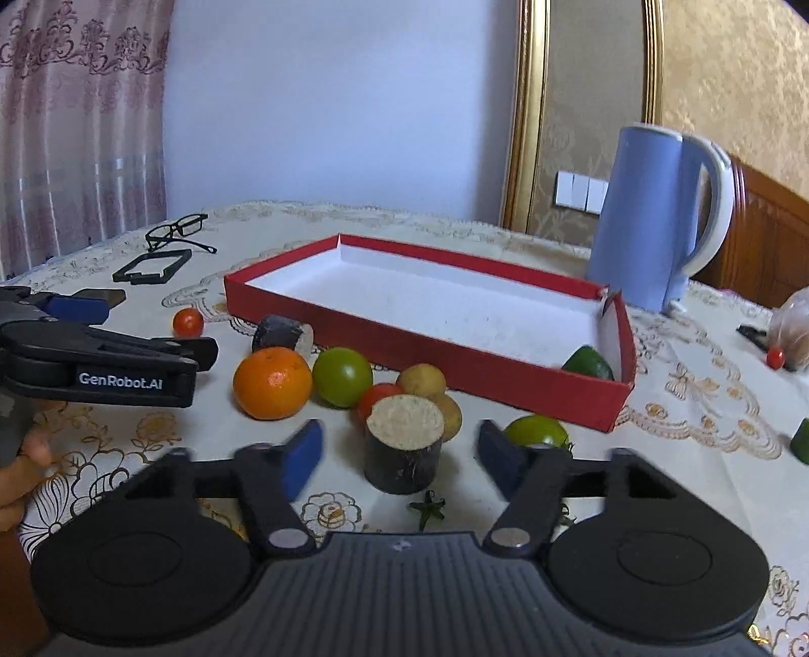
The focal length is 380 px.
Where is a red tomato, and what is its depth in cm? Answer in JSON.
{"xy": [189, 322], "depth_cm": 26.1}
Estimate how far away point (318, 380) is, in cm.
20.7
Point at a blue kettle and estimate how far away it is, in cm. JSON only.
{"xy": [647, 251], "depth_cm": 37.8}
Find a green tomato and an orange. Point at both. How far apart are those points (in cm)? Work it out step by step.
Green tomato: pixel (341, 373), depth ≈ 20.4 cm
Orange: pixel (273, 379), depth ≈ 18.9 cm
Difference across the image ≈ 3.4 cm
Depth difference = 20.4 - 18.9 = 1.5 cm
Distance = sqrt(difference across the image^2 + depth difference^2) = sqrt(3.4^2 + 1.5^2) = 3.7 cm
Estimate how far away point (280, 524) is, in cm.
6.0
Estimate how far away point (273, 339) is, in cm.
22.7
